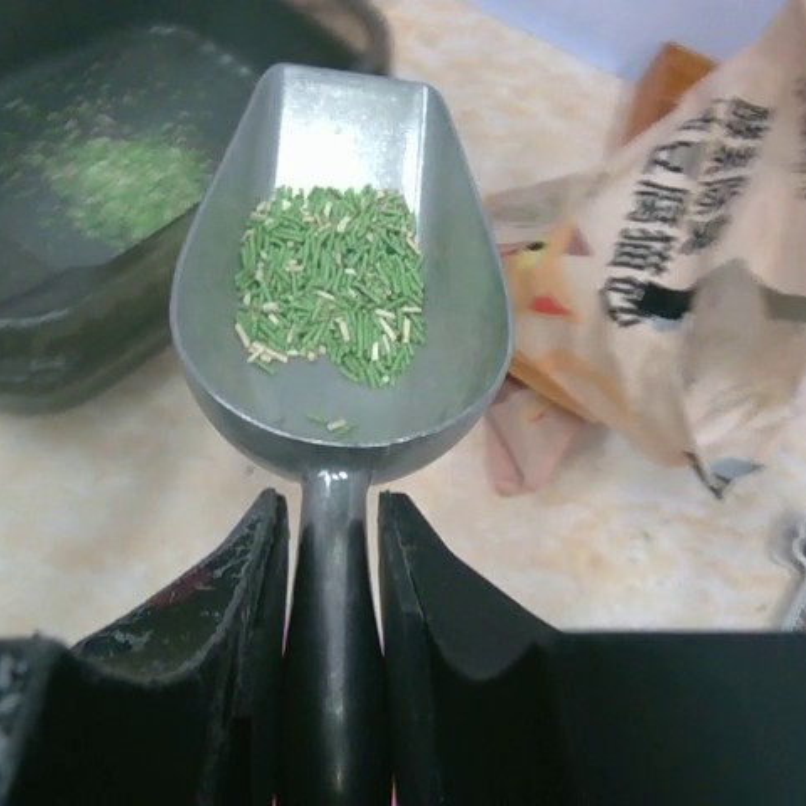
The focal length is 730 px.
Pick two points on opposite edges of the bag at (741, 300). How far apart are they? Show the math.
Physical span ≈ 16.1 cm
Opposite edges: (635, 139), (800, 390)
Span in the image = √((800 - 635)² + (390 - 139)²) = 300 px
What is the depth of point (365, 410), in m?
0.162
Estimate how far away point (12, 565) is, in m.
0.359
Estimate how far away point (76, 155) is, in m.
0.485
